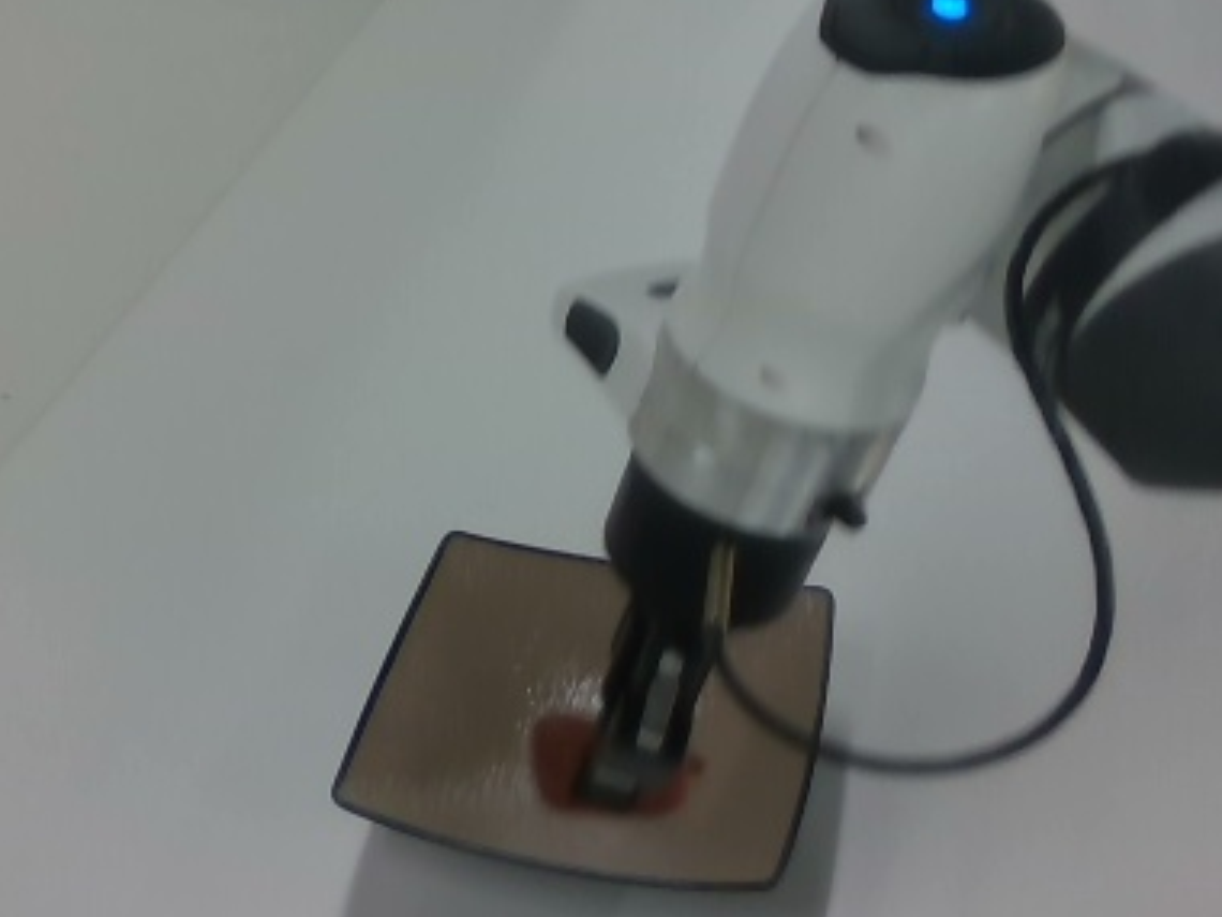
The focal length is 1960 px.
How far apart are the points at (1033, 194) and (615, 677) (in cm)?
23.7
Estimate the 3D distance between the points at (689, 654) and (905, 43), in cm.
23.8
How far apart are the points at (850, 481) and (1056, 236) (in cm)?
10.1
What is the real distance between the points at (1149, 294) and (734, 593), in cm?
17.2
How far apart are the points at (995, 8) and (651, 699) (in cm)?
26.7
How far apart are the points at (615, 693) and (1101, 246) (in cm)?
24.9
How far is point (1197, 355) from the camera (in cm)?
57.0
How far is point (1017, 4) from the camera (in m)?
0.572
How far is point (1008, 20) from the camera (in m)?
0.566
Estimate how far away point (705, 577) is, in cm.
67.5
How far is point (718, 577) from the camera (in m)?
0.674
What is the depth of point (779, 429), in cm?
62.3
